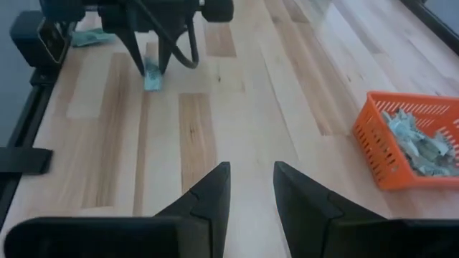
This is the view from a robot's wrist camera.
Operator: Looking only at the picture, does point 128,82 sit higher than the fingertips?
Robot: yes
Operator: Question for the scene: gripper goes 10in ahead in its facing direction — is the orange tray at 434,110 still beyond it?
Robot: no
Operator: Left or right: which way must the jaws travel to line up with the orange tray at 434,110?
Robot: right
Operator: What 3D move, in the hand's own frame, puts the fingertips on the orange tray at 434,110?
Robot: right: 10.1in, down: 1.0in and forward: 7.8in
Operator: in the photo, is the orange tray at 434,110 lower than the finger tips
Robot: no
